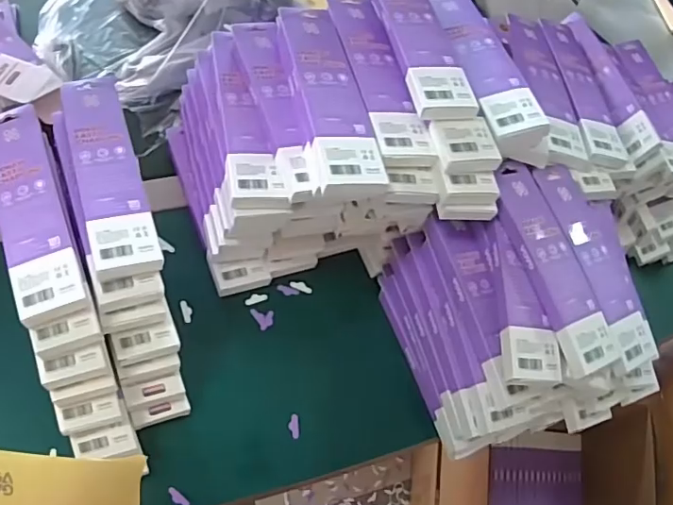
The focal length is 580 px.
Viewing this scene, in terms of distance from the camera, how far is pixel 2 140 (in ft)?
1.368

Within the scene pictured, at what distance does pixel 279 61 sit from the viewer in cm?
51.7

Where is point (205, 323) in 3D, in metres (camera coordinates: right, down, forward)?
(-0.122, 0.067, 0.528)

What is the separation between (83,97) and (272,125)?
6.64 inches

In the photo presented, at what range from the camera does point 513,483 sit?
1.223m

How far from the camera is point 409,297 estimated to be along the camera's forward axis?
1.813ft

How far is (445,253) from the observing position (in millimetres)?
511

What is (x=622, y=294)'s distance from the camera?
0.498 meters

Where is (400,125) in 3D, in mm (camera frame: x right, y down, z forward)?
(56, -105, 475)

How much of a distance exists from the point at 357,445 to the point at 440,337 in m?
0.124

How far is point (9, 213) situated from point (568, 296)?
456 mm

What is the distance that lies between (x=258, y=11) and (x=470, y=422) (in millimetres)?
526

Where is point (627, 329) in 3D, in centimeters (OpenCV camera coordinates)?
(26.8, 6.2, 47.5)

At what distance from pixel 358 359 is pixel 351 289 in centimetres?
7.3

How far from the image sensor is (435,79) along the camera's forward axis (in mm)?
465

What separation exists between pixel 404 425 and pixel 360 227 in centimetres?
19.4

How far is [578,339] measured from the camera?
0.449 m

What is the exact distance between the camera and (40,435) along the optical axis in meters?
0.434
